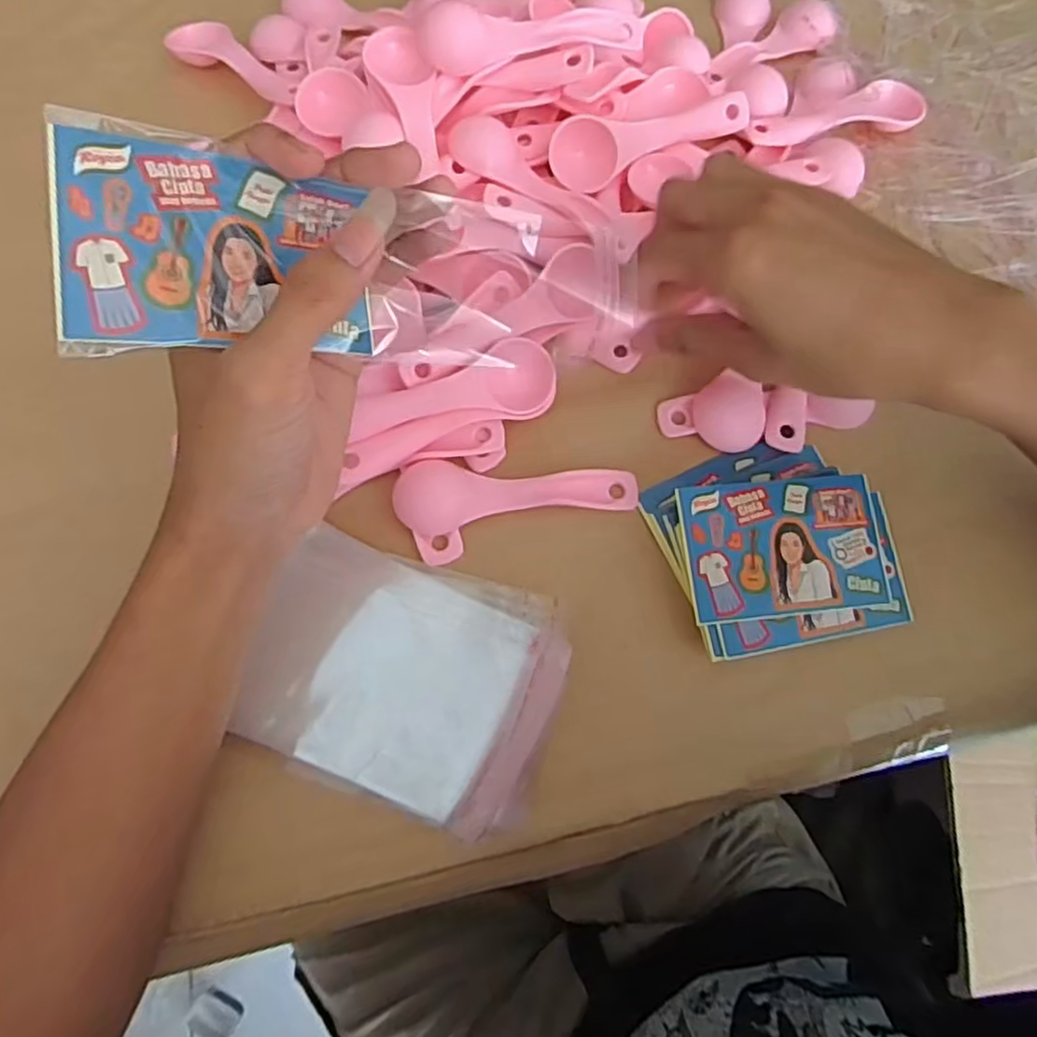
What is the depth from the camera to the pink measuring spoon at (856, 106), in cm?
39.5
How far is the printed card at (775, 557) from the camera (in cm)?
31.3
